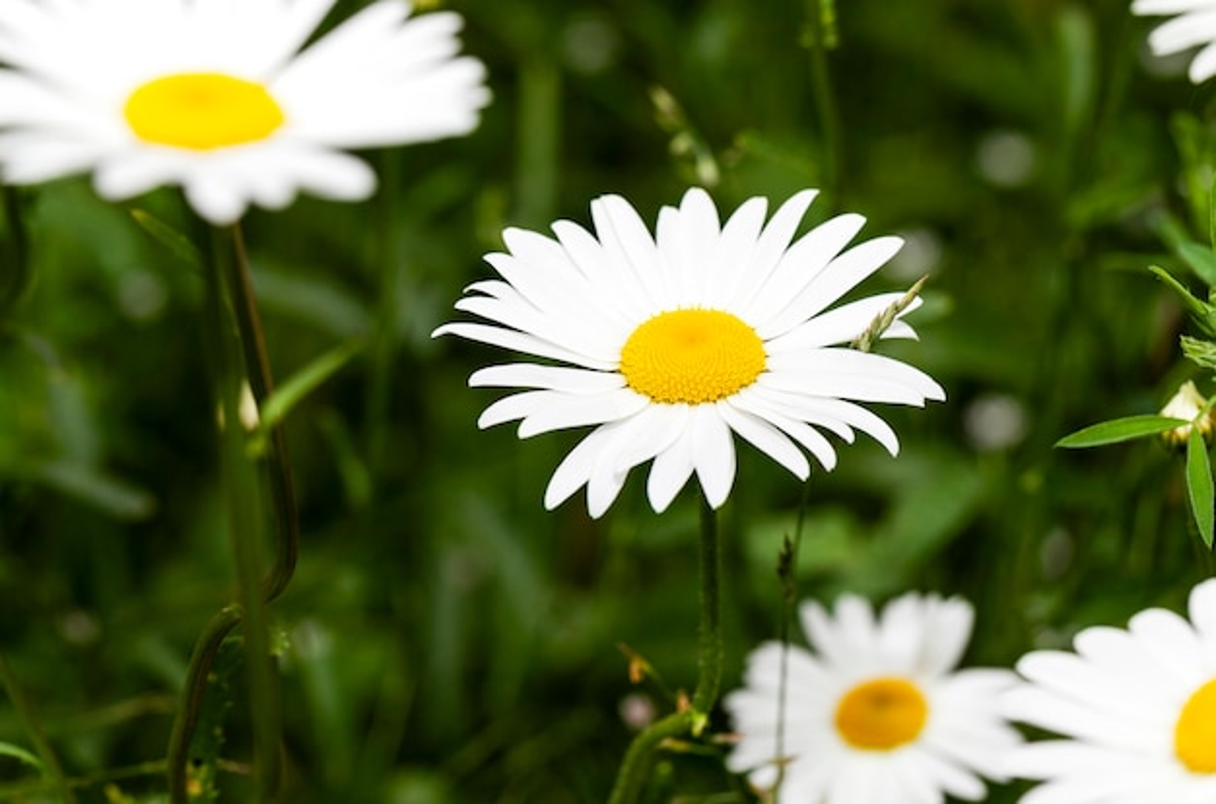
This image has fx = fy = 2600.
- Depth estimate for the daisy stem seen at (243, 507), please. Measure in mm. No need to be exact. Answer in a sentence.
- Its depth is about 266 mm.
- Find out if the thin green stalk seen at (278, 435) is farther than 220 mm from the camera
Yes or no?
- Yes
- What's the depth to the green leaf seen at (1119, 432)? Measure in mm. No need to be exact. Tell me briefly.
- Depth: 294 mm.
- Between the green leaf seen at (1119, 432) and the yellow pollen disc seen at (202, 111), how far is it? Measure in mm. No need to be exact. Tell me briefly.
- roughly 108 mm
- how far is the daisy stem seen at (243, 507) from the thin green stalk seen at (278, 435) in real life
Measure in mm. No need to be exact. Tell me briefly.
- Best guess: 25 mm.
- Depth to the yellow pollen disc seen at (202, 111), please. Measure in mm. No need to be exact. Tell me briefly.
- Roughly 263 mm.
